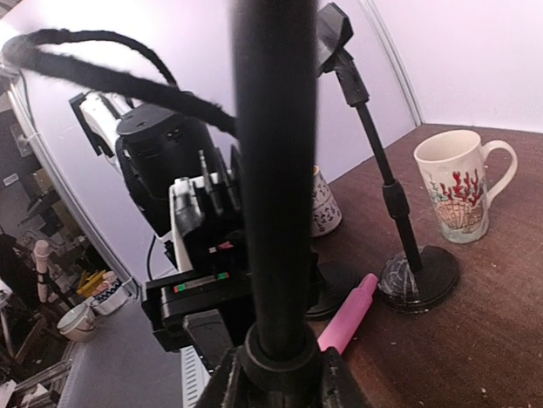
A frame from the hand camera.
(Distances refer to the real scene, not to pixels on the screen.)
direct distance the spot at <487, 166>–the spot at <437, 324> ... 0.363 m
which farther the spot at <437, 324> vs the spot at <492, 10> ... the spot at <492, 10>
distance from camera to the spot at <485, 345> ... 0.220 m
camera distance the spot at <125, 311> minus the spot at <487, 166> ... 0.230 m
straight-line distance the spot at <478, 364> to the spot at <492, 10> ... 0.664 m
